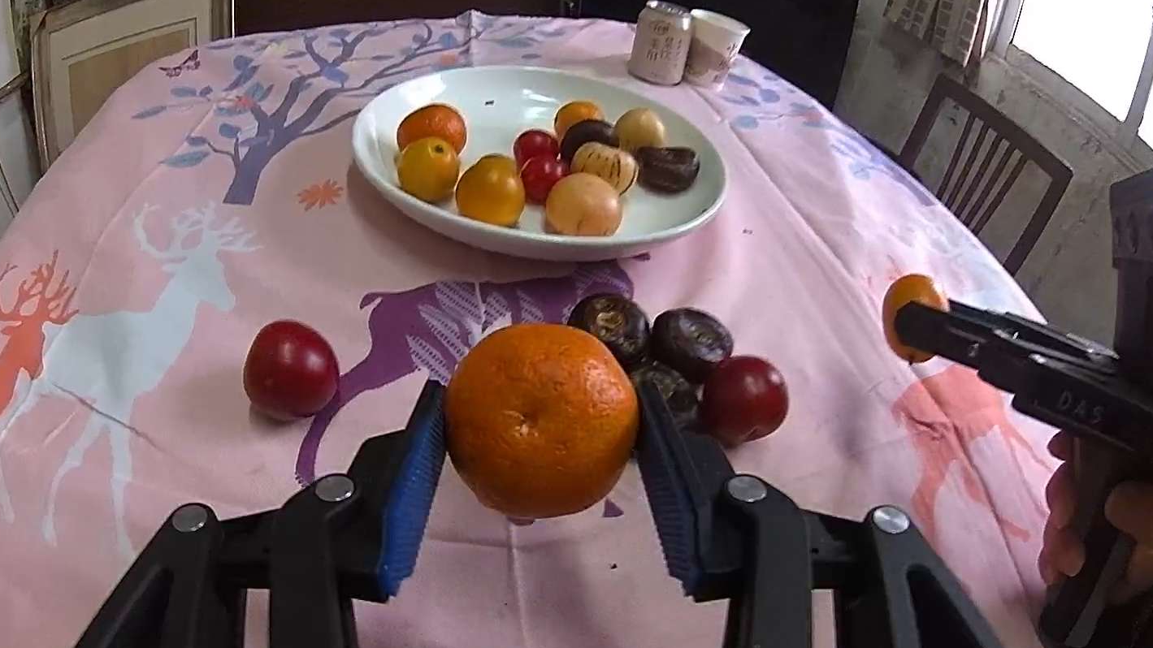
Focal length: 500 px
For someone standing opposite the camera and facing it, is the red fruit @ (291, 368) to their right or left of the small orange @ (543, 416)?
right
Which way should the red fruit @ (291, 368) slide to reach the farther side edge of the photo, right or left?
right
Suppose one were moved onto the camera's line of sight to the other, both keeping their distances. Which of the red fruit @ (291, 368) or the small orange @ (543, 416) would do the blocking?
the small orange
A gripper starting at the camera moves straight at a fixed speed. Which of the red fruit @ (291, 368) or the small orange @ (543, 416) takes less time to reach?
the small orange
